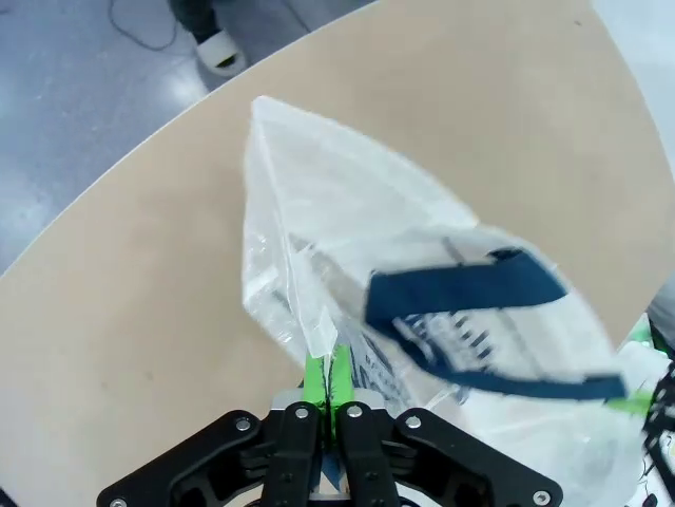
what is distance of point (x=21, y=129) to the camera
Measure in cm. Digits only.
102.4
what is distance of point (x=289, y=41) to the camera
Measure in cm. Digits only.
121.8
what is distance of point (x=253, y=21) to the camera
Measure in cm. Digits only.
117.9
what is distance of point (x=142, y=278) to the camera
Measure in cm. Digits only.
34.3
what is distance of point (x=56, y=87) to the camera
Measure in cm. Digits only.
103.8
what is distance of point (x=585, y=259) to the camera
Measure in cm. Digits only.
44.1
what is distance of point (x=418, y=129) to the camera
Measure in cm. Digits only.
37.8
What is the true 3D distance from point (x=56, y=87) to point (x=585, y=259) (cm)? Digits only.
162.6
